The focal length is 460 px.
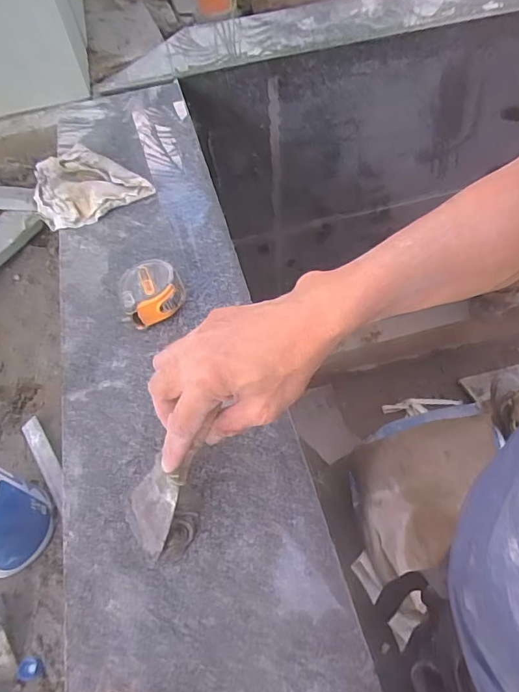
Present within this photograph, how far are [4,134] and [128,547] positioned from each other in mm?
860

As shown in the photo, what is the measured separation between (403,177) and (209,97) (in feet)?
1.83

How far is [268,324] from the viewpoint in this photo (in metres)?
0.31

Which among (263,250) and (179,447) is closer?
(179,447)

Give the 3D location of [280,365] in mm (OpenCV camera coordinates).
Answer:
(14, 13, 306)

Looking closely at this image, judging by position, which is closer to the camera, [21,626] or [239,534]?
[239,534]

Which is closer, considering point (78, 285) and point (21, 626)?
point (21, 626)

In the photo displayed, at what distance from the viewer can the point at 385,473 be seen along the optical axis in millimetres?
1357

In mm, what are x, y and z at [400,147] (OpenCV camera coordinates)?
(353, -495, 1155)

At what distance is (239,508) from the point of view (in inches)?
15.97

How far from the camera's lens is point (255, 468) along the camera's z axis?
16.78 inches

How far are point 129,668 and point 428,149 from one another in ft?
4.07

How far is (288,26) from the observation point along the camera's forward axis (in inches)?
39.15

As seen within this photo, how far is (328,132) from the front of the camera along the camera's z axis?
3.514 feet

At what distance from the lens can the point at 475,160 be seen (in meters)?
1.23

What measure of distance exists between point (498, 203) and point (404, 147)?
0.94 meters

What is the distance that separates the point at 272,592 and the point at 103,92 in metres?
0.92

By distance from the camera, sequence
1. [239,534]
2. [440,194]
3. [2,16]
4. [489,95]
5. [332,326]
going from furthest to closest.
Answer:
[440,194], [489,95], [2,16], [239,534], [332,326]

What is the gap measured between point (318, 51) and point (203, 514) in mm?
930

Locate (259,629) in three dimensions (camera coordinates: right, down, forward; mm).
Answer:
(0, 218, 351)

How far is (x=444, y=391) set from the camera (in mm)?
1964

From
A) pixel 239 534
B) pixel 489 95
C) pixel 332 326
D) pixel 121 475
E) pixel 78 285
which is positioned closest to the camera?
pixel 332 326

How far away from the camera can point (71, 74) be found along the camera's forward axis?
88.9 centimetres
